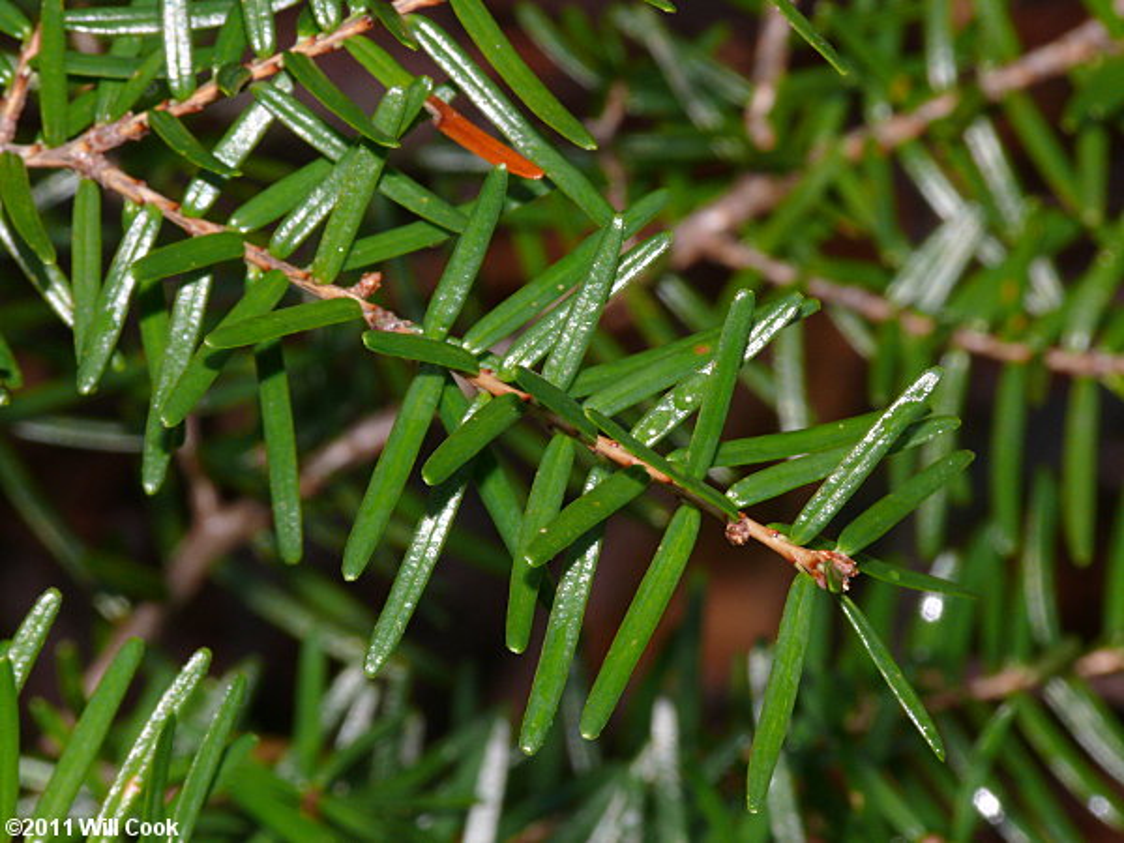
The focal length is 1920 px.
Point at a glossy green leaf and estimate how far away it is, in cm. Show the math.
Location: (561, 632)
Endpoints: (531, 752), (602, 467)
Apparent size = sqrt((602 - 531)**2 + (752 - 467)**2) = 294 px
True size ~ 1.4 cm
Depth = focal length * true size / apparent size = 1920 * 1.4 / 294 = 9.1 cm
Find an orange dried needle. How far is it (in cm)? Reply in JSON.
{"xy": [478, 139], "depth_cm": 10.1}
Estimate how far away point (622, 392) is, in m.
0.10
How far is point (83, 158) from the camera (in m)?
0.10
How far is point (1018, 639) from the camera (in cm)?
15.1
